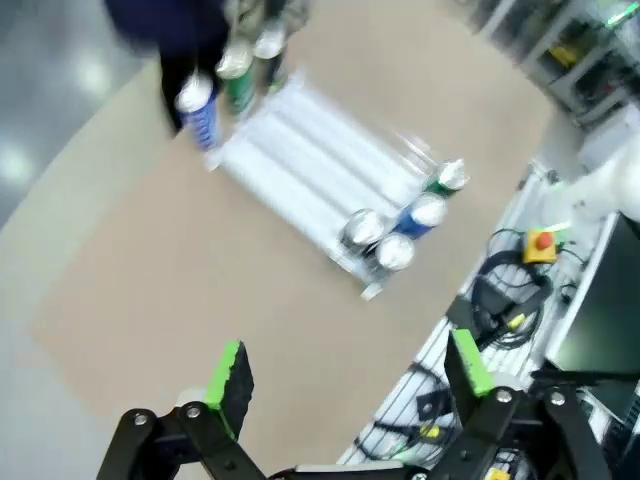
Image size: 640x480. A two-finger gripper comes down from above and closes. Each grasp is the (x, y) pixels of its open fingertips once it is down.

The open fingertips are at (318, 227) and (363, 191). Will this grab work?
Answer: No

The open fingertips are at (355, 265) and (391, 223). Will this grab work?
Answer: Yes

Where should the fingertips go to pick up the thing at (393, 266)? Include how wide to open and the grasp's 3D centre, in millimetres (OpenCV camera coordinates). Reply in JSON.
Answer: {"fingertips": [[355, 260], [395, 229]], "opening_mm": 80, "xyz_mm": [83, 0, 529]}

